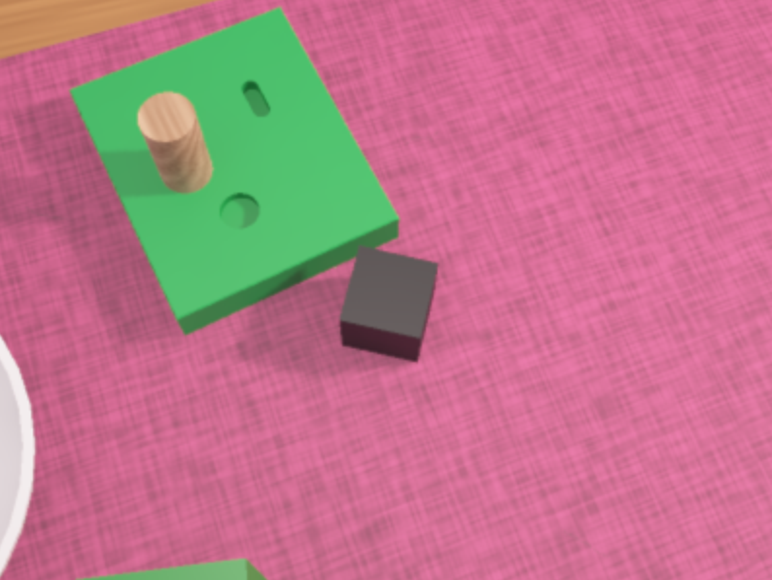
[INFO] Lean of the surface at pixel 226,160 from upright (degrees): 90 degrees
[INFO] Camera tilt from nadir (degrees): 21 degrees
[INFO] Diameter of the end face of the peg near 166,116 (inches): 0.7 inches
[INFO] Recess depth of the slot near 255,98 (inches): 0.2 inches
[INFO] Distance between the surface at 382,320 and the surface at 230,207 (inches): 2.8 inches
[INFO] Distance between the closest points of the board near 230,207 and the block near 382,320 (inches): 0.3 inches
